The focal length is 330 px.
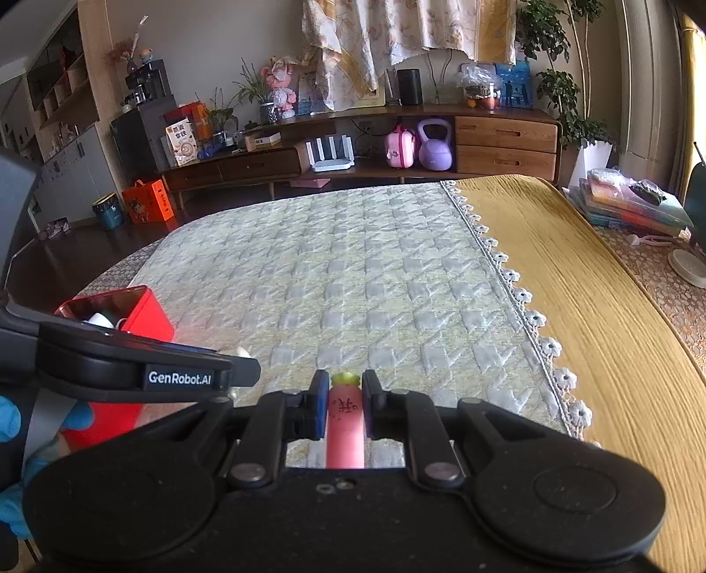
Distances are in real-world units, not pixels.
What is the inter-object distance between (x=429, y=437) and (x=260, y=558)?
0.152ft

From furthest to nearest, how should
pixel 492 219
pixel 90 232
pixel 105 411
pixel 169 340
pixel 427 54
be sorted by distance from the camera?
pixel 90 232 → pixel 427 54 → pixel 492 219 → pixel 169 340 → pixel 105 411

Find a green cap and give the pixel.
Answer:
[346, 379]

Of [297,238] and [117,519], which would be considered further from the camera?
[297,238]

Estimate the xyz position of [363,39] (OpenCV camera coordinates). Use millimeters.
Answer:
(86, -1361, 1311)

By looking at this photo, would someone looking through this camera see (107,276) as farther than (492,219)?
Yes

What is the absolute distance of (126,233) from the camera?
2148 mm

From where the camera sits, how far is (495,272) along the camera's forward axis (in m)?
0.331

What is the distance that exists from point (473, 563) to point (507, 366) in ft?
0.757

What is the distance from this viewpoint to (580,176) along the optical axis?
1.215 m

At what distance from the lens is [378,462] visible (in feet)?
0.636

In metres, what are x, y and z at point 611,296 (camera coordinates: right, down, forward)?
(0.285, -0.005, 0.270)

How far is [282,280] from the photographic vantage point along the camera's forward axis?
0.381 metres

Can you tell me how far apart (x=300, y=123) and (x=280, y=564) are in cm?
189.4

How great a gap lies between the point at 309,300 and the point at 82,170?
11.456 ft

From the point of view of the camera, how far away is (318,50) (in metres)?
1.393

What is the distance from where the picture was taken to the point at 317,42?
1331 mm

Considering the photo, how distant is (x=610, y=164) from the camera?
1164mm
